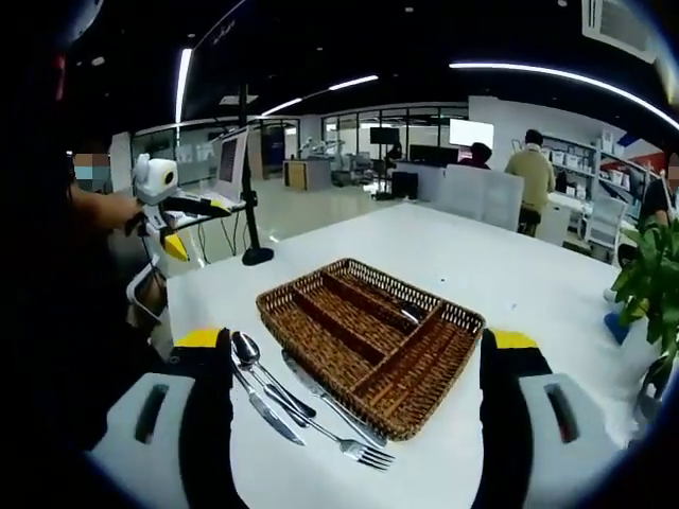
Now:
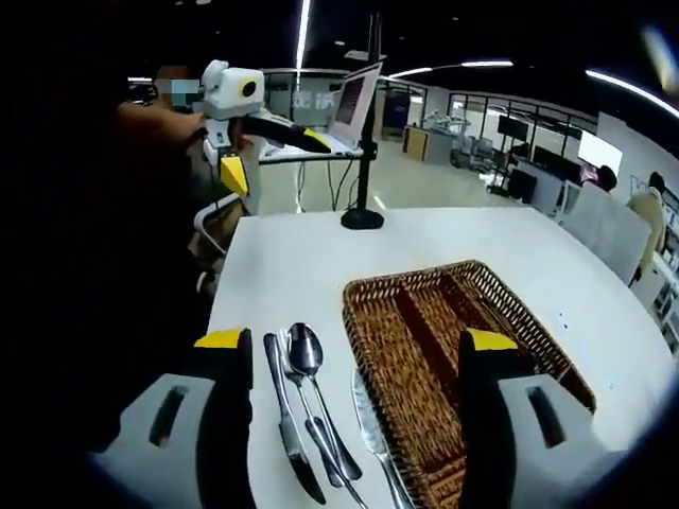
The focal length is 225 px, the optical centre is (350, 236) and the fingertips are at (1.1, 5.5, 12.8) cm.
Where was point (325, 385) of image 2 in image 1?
[267, 364]
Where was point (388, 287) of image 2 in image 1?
[286, 294]
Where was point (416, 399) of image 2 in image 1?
[328, 354]
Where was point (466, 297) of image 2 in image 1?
[345, 285]
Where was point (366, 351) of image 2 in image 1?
[285, 337]
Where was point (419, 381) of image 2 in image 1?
[326, 343]
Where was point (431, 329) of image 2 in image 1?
[325, 312]
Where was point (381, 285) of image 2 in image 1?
[280, 293]
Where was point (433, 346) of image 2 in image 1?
[328, 320]
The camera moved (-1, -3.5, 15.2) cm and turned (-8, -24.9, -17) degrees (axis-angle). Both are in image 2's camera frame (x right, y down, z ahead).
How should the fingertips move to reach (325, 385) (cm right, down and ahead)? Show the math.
Same point in image 1: (267, 364)
Lens distortion: too large to triangulate
Depth ≈ 21.2 cm
Right of the camera ≈ -2.8 cm
Down from the camera ≈ 16.9 cm
From the fingertips = (right, down, depth) - fingertips = (-2.8, 16.9, 21.2) - (1.1, 5.5, 12.8) = (-3.9, 11.4, 8.4) cm
Between the fingers? no
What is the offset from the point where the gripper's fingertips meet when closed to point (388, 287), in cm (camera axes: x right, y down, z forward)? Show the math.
Same point in image 1: (286, 294)
Lens distortion: small
Corrected for the turn = (286, 294) rotated by (8, 24.9, 17) degrees = (376, 254)
Shift in y = 254 - 287 = -33 px
Pixels from centre = 254 - 236 = 18 px
Depth = (focal length * move down - pixels from centre * move ahead) / shift = (225 * (-3.5) - 18 * 15.2) / (-33) = (-787.5 - 273.6) / (-33) = -1061.1 / (-33) = 32.2 cm
Right of the camera ≈ 5.6 cm
Down from the camera ≈ 7.5 cm
From the fingertips = (right, down, depth) - fingertips = (5.6, 7.5, 32.2) - (1.1, 5.5, 12.8) = (4.5, 2.0, 19.4) cm
Between the fingers? no
